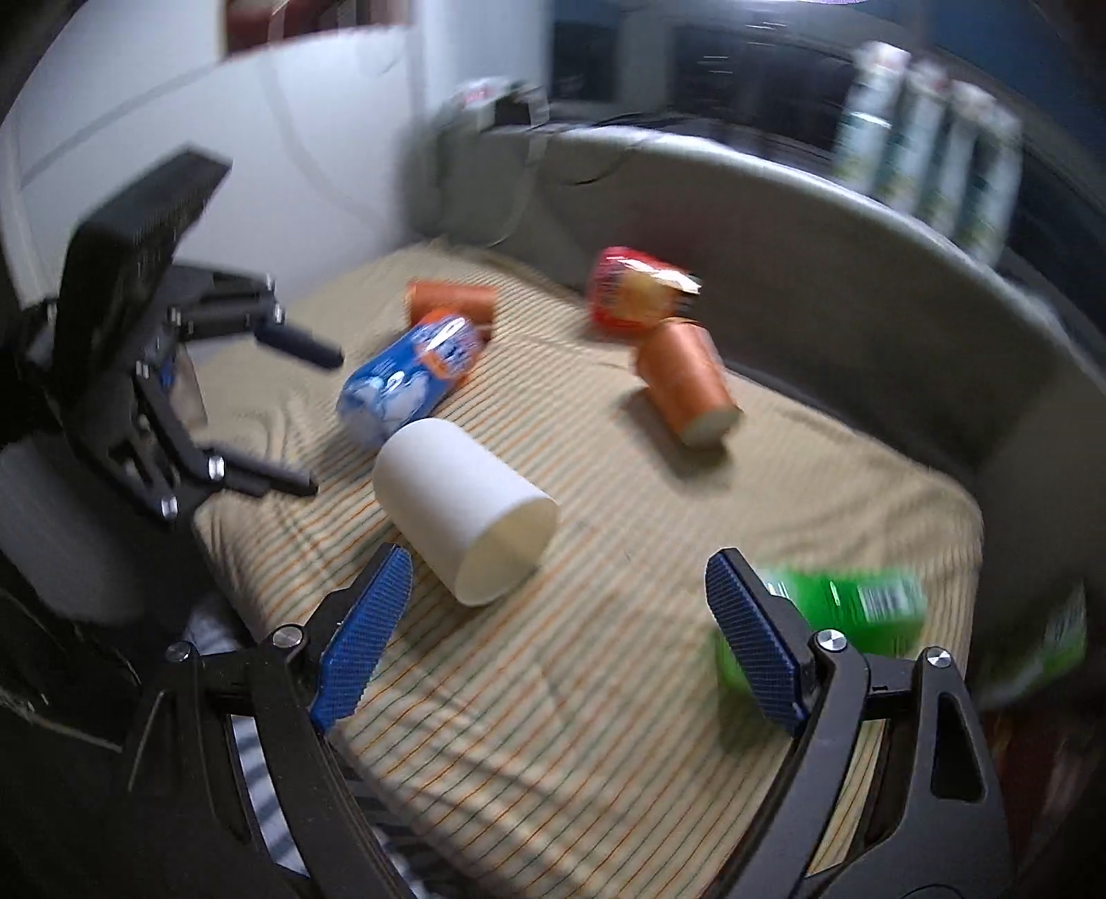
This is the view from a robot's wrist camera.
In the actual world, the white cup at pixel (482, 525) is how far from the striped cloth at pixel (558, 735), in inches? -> Roughly 4.7 inches in a straight line.
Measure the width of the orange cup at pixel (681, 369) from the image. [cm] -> 6.0 centimetres, roughly.
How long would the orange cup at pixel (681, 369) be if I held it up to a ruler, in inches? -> Somewhere around 4.0 inches.
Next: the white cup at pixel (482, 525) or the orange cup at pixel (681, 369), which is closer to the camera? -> the white cup
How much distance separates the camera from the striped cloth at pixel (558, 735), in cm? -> 18.3 centimetres or so.
